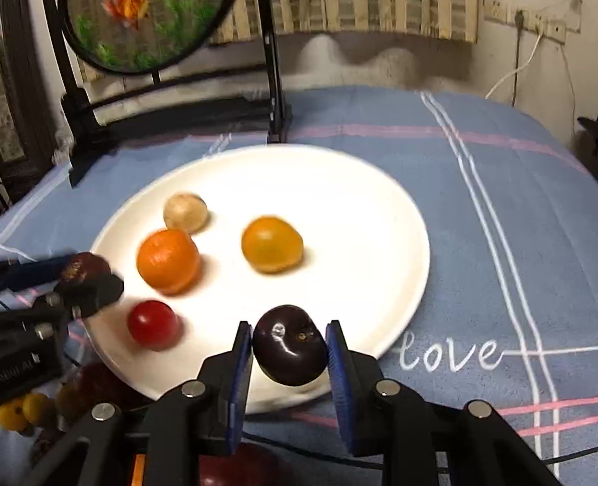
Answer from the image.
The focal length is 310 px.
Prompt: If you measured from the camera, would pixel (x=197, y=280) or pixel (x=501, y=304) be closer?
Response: Pixel (x=501, y=304)

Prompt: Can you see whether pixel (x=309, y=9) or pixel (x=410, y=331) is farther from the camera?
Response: Pixel (x=309, y=9)

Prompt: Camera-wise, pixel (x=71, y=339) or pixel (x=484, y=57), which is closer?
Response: Pixel (x=71, y=339)

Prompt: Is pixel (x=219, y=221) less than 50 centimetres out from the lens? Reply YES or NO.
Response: YES

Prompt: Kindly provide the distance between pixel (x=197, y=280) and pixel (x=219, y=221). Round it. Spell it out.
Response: Seven centimetres

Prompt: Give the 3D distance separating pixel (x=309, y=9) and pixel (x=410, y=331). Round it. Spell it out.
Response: Ninety-seven centimetres

